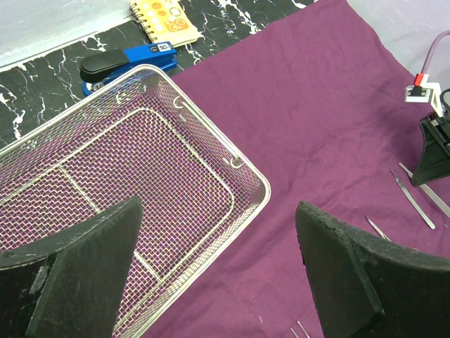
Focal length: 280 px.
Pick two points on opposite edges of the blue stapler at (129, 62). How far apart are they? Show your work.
True size ≈ 14.5 cm
Opposite edges: (81, 78), (174, 48)
Apparent size = √((174 − 81)² + (78 − 48)²) = 98 px
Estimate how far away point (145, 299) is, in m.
0.345
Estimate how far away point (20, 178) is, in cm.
34.8
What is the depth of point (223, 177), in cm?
41.5
